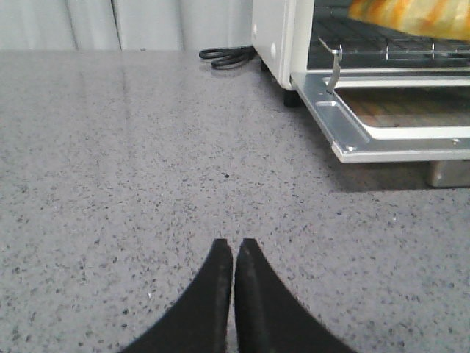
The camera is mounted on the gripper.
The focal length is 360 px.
In the wrist camera image, does the gripper need to move up or down to point straight at the bread?
Answer:
up
State whether the bread appears left or right of the gripper.
Answer:
right
How far does the hand need to go straight ahead to be even with the bread, in inches?
Answer:
9.9
